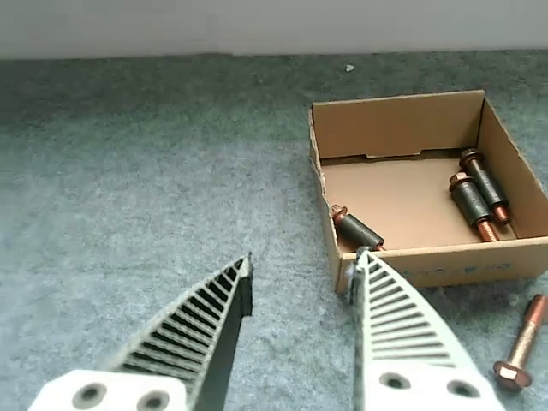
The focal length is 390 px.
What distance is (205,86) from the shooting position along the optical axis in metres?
0.44

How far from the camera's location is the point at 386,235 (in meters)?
0.31

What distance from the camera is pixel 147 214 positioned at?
33.8 centimetres

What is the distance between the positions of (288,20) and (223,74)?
3.79 inches

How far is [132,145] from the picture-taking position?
39.0 centimetres

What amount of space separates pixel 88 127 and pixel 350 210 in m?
0.29

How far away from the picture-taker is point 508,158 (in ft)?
1.00

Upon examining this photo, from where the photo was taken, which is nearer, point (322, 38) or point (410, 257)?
point (410, 257)

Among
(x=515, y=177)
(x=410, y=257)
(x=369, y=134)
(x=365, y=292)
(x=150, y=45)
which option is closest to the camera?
(x=365, y=292)

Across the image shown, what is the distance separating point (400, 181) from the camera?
340 mm

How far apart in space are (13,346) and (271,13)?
402 mm

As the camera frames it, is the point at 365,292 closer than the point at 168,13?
Yes

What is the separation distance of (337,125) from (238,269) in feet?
0.80

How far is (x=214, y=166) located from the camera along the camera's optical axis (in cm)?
36.7

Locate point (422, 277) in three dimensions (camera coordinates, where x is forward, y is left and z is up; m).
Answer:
(0.268, -0.103, -0.051)

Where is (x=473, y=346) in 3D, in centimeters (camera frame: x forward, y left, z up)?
(25.6, -13.1, -9.3)

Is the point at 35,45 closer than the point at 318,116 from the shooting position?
No

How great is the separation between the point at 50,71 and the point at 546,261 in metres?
0.55

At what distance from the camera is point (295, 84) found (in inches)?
17.11

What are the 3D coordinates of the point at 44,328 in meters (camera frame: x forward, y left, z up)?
(0.282, 0.166, -0.090)

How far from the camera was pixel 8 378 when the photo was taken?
0.26 metres

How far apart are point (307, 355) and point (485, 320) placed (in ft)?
0.41

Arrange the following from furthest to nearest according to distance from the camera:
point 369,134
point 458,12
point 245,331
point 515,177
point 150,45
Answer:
point 150,45, point 458,12, point 369,134, point 515,177, point 245,331
